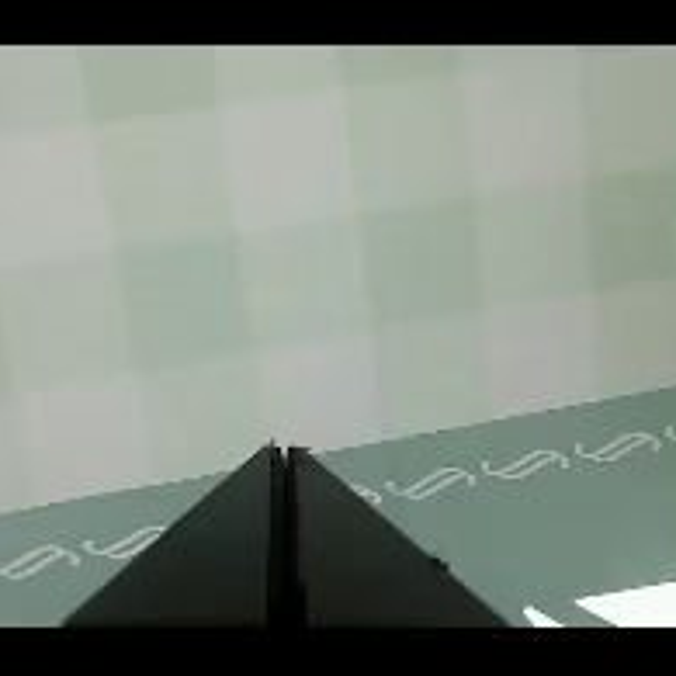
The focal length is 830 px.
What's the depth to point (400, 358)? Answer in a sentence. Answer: That's 284 millimetres.
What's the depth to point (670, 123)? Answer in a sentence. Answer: That's 284 millimetres.
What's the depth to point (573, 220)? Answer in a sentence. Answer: That's 285 millimetres.
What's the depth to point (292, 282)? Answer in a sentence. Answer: That's 272 millimetres.
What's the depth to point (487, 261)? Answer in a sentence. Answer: That's 283 millimetres.
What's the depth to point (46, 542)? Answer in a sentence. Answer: That's 274 millimetres.
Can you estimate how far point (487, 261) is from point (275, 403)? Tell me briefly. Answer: Approximately 86 millimetres.
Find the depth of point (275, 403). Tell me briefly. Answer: Somewhere near 279 millimetres.
